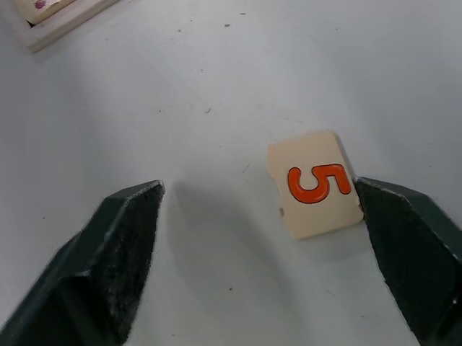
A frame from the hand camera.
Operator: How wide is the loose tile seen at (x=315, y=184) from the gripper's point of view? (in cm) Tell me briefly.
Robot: Edge to edge, the loose tile seen at (x=315, y=184) spans 2.8 centimeters.
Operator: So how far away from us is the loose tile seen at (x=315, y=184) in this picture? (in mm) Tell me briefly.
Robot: The loose tile seen at (x=315, y=184) lies at roughly 104 millimeters from the camera.
